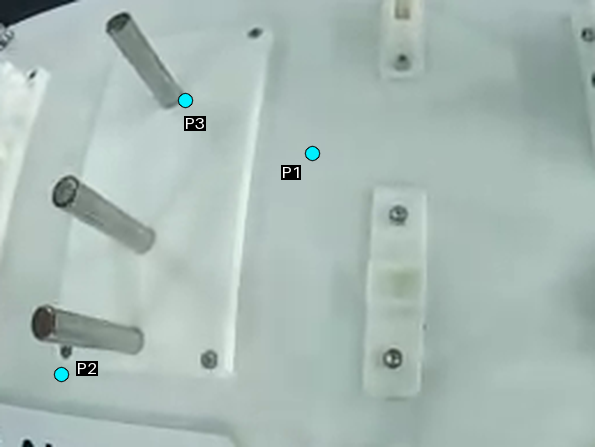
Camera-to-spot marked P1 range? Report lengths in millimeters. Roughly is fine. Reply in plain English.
151 mm or so.

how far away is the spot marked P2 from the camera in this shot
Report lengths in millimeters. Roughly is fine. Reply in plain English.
I'd estimate 142 mm.

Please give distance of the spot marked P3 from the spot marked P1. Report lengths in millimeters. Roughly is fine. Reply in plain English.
Somewhere around 48 mm.

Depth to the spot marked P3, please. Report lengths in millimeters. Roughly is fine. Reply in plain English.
About 160 mm.

